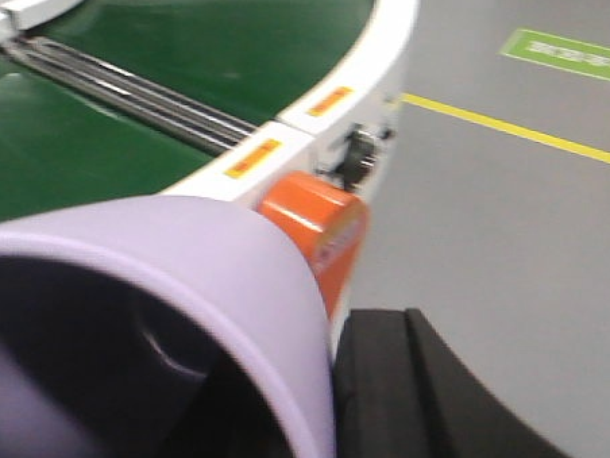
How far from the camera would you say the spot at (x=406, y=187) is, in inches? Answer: 78.6in or so.
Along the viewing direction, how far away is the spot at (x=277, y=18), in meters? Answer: Depth: 1.058m.
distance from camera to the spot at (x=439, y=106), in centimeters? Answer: 234.1cm.
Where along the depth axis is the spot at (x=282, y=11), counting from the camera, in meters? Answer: Its depth is about 1.075m.
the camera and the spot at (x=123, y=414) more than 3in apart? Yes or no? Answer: yes
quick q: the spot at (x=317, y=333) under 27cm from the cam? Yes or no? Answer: yes
